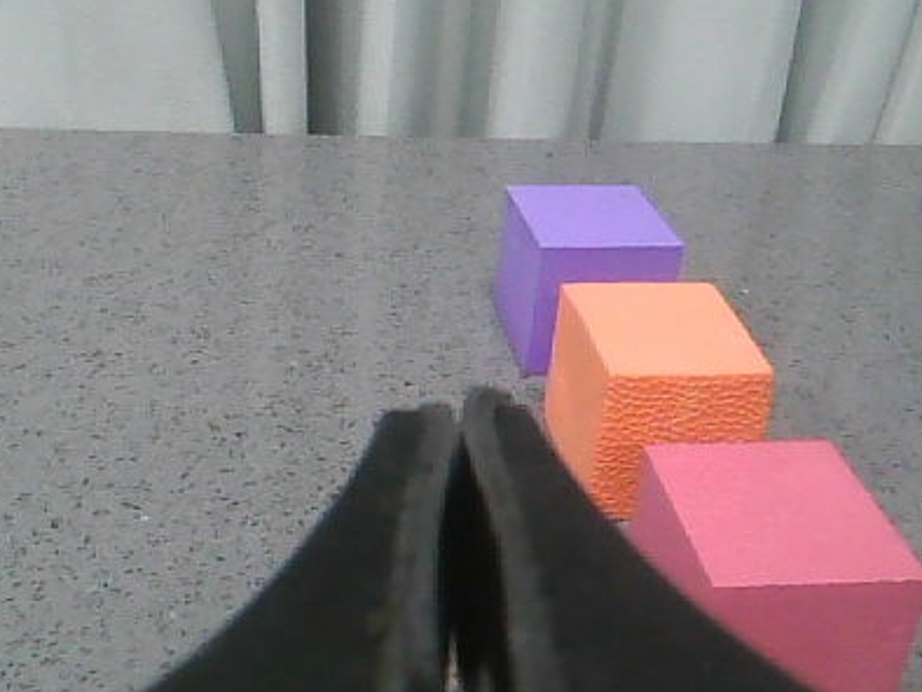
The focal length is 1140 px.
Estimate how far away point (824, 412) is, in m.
0.469
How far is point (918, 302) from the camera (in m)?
0.563
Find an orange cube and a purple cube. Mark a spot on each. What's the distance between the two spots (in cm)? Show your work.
Orange cube: at (656, 363), depth ≈ 37.8 cm
Purple cube: at (569, 232), depth ≈ 46.8 cm
Offset in the image plane ≈ 4.6 cm
Depth offset = 46.8 − 37.8 = 9.0 cm
Distance = √(offset in the image plane² + depth offset²) = √(4.6² + 9.0²) = 10.1 cm
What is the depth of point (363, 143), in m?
0.698
